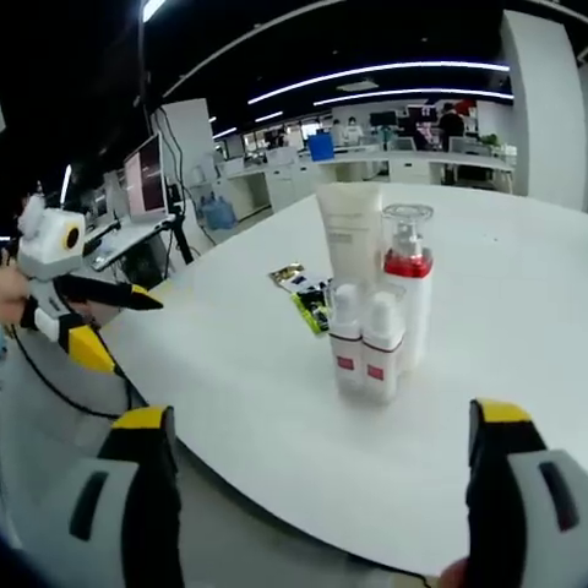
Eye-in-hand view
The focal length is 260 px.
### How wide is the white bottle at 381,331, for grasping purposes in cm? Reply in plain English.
The breadth of the white bottle at 381,331 is about 2.9 centimetres.

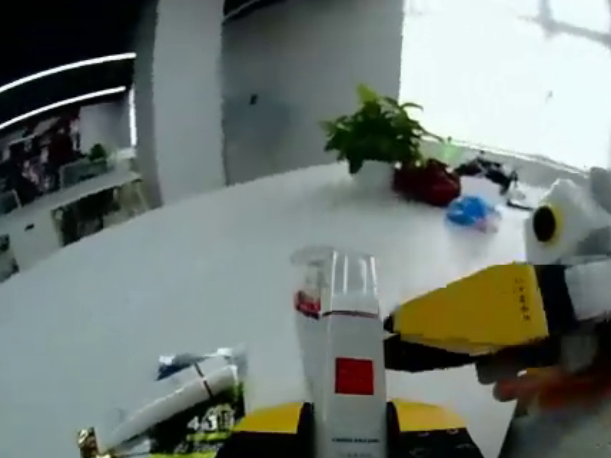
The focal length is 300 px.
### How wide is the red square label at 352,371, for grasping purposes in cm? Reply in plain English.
The breadth of the red square label at 352,371 is about 1.4 centimetres.

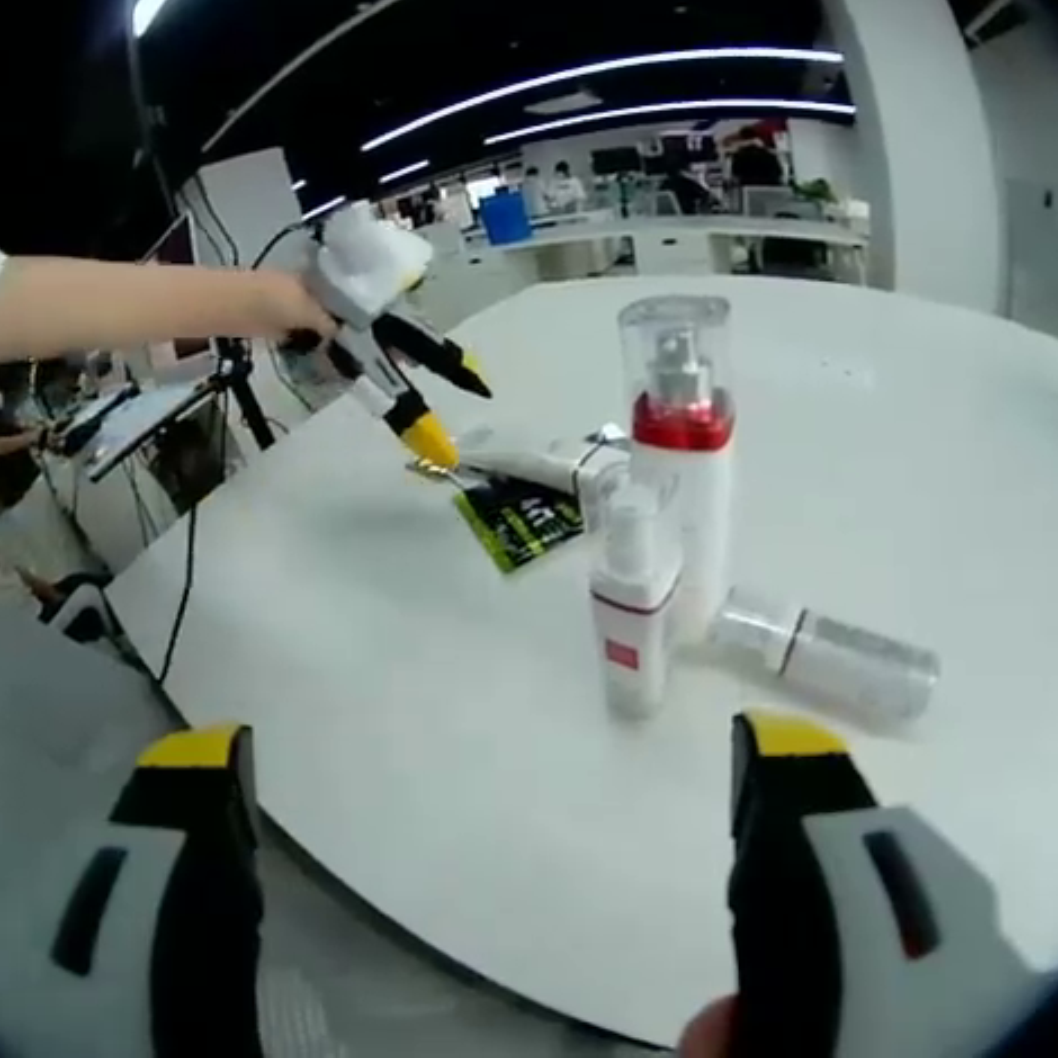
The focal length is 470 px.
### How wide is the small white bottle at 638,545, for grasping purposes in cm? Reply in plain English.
The breadth of the small white bottle at 638,545 is about 3.0 centimetres.

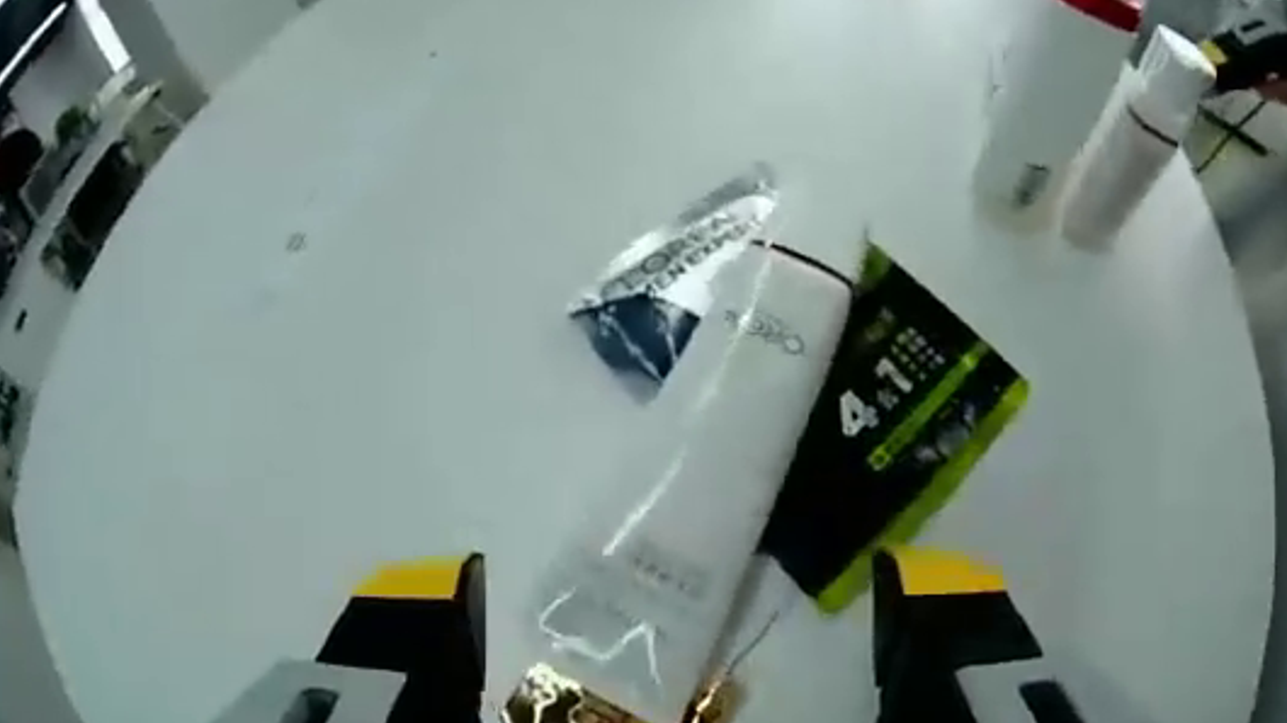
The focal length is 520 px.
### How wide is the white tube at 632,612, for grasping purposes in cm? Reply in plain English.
The breadth of the white tube at 632,612 is about 4.5 centimetres.

